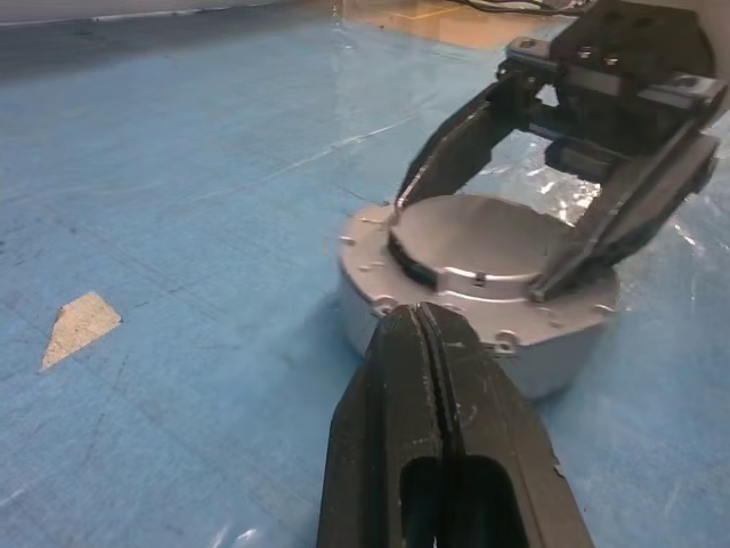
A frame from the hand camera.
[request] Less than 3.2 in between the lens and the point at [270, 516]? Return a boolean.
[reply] False
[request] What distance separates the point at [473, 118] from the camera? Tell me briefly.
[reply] Maybe 6.5 in.
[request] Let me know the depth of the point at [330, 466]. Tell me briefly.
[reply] Depth: 2.4 in.
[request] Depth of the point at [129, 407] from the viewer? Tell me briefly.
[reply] It's roughly 5.2 in from the lens.
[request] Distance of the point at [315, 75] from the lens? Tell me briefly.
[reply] 16.1 in.
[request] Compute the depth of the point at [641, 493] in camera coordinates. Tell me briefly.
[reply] The camera is 4.7 in from the point at [641, 493].
